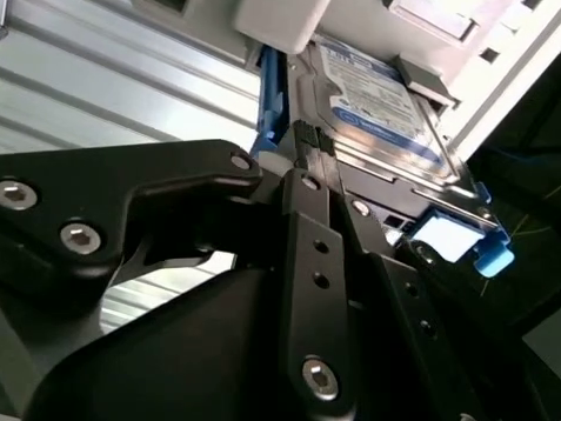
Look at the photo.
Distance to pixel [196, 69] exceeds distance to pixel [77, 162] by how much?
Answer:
229 mm
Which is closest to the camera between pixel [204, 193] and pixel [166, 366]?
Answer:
pixel [166, 366]
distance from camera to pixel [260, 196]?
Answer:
119 mm
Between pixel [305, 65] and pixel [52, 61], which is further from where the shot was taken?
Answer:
pixel [52, 61]
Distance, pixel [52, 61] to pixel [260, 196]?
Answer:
260 mm
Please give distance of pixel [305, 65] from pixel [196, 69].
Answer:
114 mm
